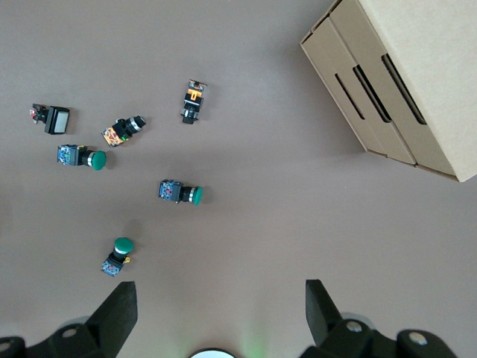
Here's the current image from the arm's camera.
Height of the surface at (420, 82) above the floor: 25.3cm
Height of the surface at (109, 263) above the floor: 2.6cm
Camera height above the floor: 55.9cm
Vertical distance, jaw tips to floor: 41.4cm
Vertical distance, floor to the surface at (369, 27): 24.3cm
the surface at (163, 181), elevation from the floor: 1.9cm
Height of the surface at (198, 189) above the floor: 2.2cm
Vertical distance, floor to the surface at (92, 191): 0.0cm
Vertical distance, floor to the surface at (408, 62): 25.3cm
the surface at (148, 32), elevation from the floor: 0.0cm
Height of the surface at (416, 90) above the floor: 25.2cm
